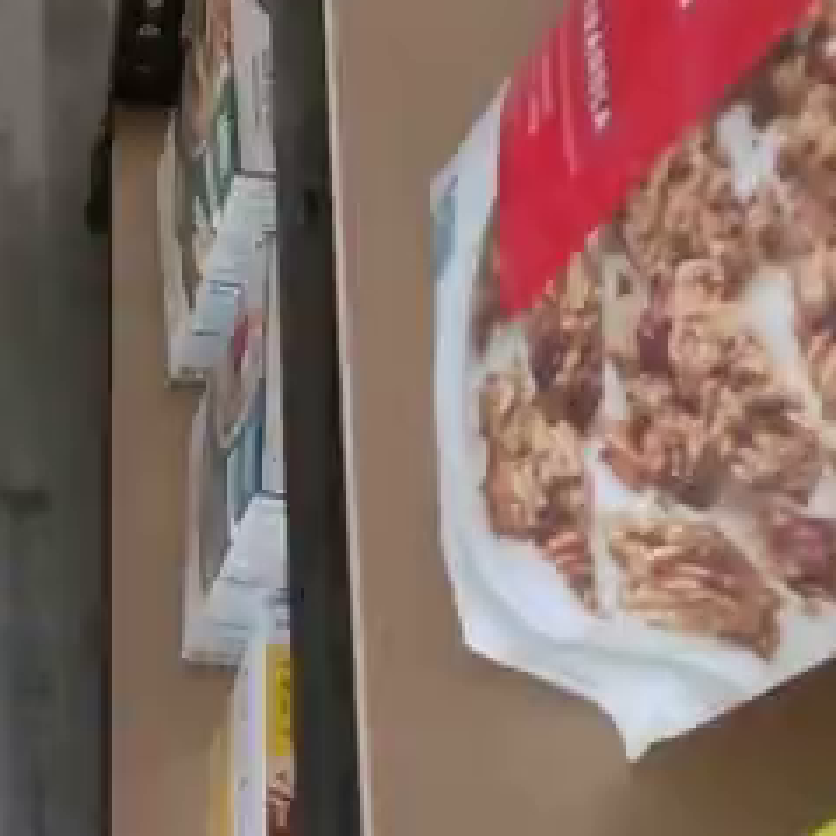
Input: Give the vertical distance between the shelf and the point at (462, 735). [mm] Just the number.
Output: 0
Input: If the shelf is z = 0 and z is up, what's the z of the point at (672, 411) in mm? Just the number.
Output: 80
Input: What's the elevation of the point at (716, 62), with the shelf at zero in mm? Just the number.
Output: 107
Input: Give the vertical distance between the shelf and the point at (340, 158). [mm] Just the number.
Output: 0
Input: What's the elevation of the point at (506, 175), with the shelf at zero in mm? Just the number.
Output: 49
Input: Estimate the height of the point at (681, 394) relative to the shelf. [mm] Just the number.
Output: 83
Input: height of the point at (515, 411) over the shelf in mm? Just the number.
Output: 44
